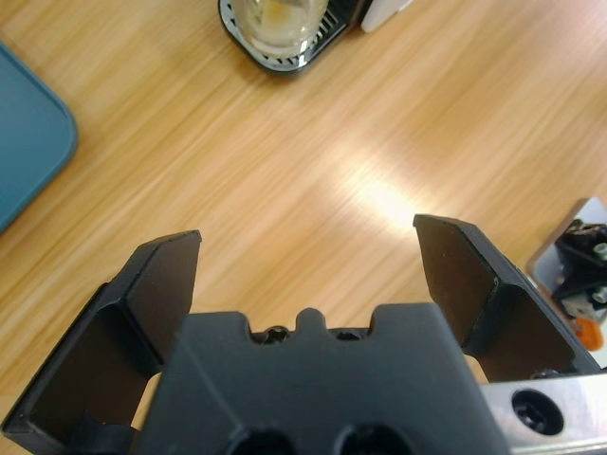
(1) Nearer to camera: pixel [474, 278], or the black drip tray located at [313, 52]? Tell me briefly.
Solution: Pixel [474, 278], it seems.
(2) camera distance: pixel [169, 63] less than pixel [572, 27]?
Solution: Yes.
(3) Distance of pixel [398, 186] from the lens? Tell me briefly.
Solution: The depth is 266mm.
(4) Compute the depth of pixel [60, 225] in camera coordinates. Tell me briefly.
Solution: Close to 221mm.
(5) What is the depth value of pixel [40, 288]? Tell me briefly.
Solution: Looks like 222mm.
